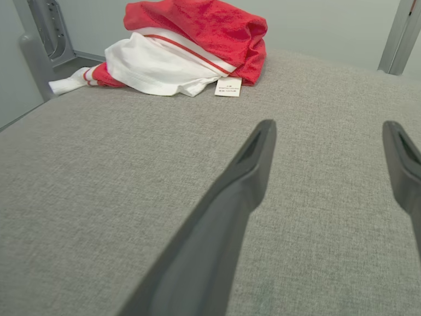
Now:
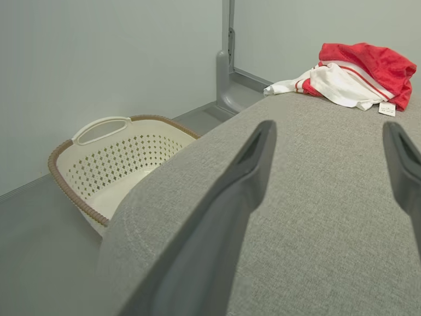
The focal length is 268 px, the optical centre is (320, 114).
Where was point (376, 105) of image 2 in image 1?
[212, 85]
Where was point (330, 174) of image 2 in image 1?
[92, 235]
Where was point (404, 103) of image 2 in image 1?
[254, 74]
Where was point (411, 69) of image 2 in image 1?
[256, 25]
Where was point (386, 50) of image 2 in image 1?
[212, 3]
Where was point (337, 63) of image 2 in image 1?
[141, 33]
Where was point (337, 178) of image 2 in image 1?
[104, 241]
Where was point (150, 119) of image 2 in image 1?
out of view
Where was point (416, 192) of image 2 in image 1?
on the gripper
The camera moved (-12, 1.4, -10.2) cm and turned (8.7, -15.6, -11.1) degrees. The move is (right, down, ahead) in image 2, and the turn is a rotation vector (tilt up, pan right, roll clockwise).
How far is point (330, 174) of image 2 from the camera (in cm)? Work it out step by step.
Match in image 1: (92, 235)
Lens distortion: too large to triangulate
Depth by eye ≈ 28.6 cm
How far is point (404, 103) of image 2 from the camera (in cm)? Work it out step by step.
Match in image 1: (254, 74)
Lens distortion: small
Without the rotation = (254, 74) rotated by (-8.7, 15.6, 11.1) degrees = (333, 111)
Disparity in x = 333 - 404 = -71 px
Pixels from centre = 333 - 320 = 13 px
Depth = (focal length · move right - pixels from centre · move ahead) / disparity = (268 · (-12) - 13 · (-10.2)) / (-71) = (-3216 - (-132.6)) / (-71) = -3083.4 / (-71) = 43.4 cm
